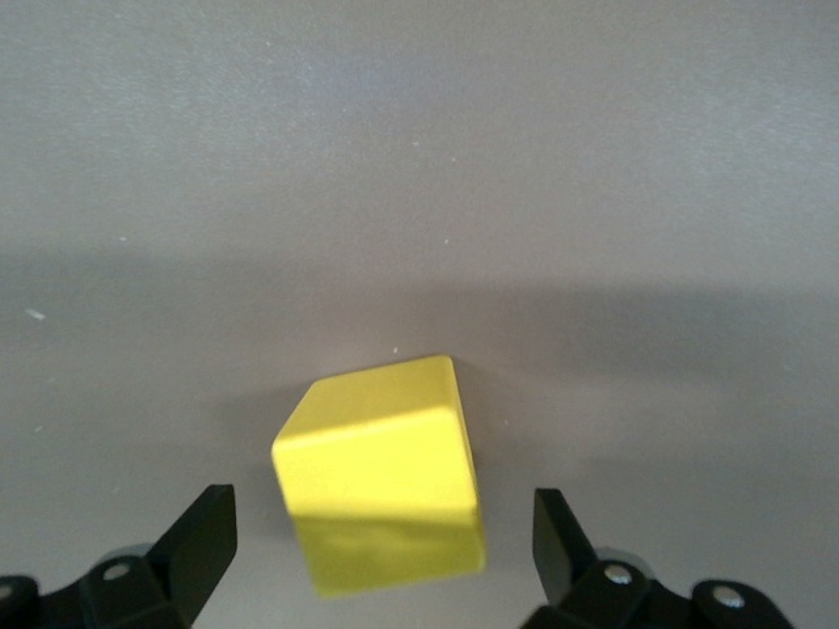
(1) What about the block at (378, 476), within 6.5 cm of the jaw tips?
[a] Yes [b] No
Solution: [a] Yes
